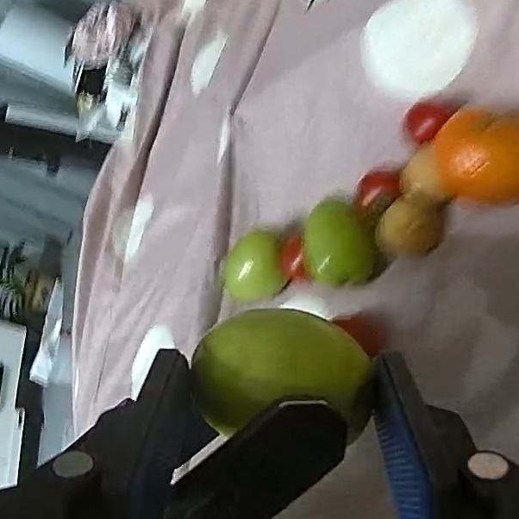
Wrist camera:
Query: I need the green fruit at (x=336, y=241) at the red tomato at (x=418, y=125). Do I move it left or right in the picture?
Result: right
Query: For a robot that picked up the orange at (x=490, y=156), which way would it carry it to reach the green fruit at (x=336, y=241), left or right in the frame?
Result: left
Query: If the robot picked up the orange at (x=490, y=156), which way would it have to carry it in the image to reach the green fruit at (x=336, y=241), down or up?
Result: down
